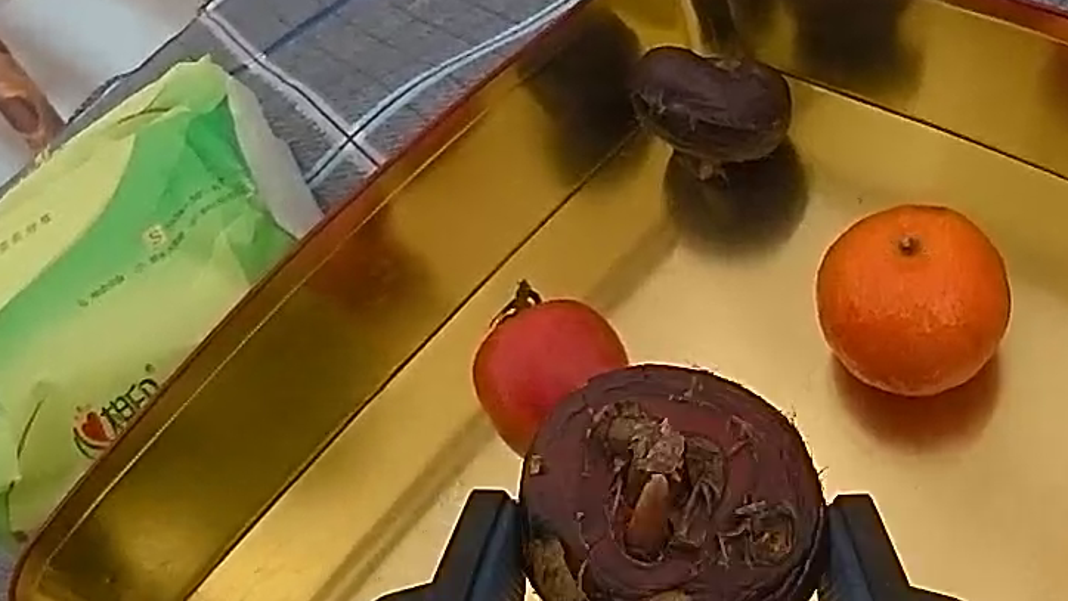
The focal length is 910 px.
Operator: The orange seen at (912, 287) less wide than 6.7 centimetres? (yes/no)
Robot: Yes
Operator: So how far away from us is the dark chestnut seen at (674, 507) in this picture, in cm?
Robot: 10.6
